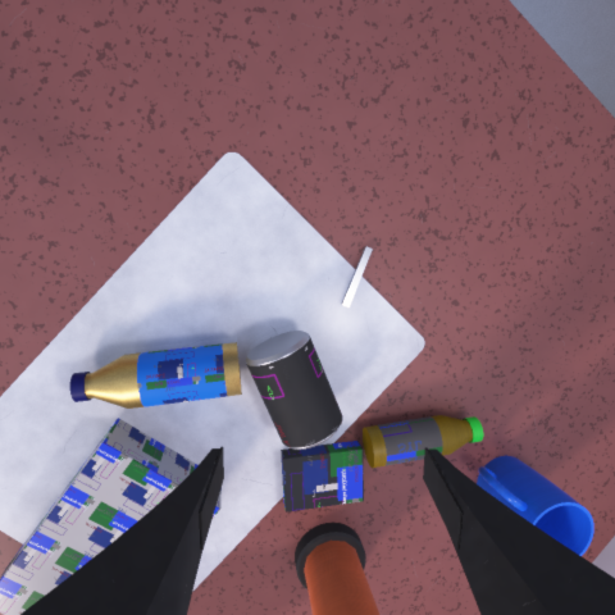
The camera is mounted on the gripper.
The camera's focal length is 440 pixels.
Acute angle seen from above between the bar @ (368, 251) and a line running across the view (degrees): 68
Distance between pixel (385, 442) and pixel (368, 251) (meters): 0.22
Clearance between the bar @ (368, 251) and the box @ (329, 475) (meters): 0.17
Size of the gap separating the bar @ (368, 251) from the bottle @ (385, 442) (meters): 0.15
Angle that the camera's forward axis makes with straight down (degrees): 14
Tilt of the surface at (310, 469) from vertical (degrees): 90
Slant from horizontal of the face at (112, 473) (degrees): 0
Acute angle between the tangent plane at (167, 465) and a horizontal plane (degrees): 90
